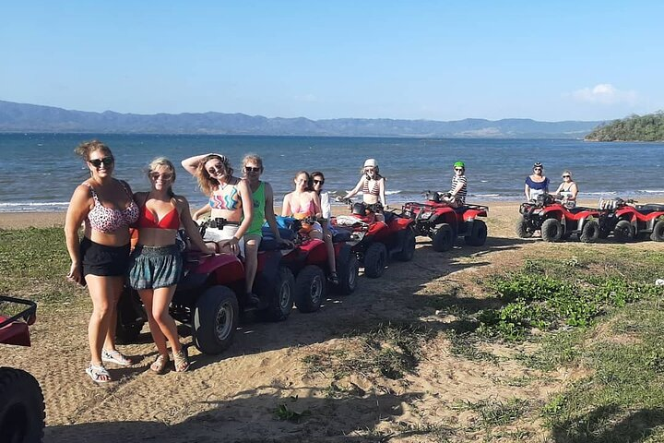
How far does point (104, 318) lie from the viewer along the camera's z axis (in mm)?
5430

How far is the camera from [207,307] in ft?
19.2

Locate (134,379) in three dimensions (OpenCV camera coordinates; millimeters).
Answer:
(-1643, 1314, 5641)

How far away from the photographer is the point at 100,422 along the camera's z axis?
4895 millimetres

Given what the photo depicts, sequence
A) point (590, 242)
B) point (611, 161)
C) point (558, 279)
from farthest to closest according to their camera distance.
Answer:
1. point (611, 161)
2. point (590, 242)
3. point (558, 279)

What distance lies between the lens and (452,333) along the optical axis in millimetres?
7047

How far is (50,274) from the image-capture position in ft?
30.1

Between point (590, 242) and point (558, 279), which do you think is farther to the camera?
point (590, 242)

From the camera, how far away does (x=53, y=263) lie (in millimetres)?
9852

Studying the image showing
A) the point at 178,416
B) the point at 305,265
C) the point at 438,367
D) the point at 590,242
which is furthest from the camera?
the point at 590,242

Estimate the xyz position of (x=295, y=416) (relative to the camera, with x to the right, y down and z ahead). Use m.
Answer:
(-0.27, 1.42, 4.96)

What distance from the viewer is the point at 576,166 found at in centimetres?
5078

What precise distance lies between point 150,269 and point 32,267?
5030 millimetres

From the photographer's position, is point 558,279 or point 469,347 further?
point 558,279

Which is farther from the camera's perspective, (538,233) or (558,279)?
(538,233)

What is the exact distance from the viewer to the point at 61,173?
1503 inches

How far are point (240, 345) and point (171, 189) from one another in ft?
5.83

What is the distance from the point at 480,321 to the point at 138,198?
13.0 feet

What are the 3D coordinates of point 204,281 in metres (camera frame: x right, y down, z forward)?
(-1.10, 0.52, 5.86)

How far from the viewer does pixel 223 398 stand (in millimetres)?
5336

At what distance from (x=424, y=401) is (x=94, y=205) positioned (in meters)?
2.99

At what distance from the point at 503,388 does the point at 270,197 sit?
2938 mm

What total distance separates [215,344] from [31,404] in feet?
6.91
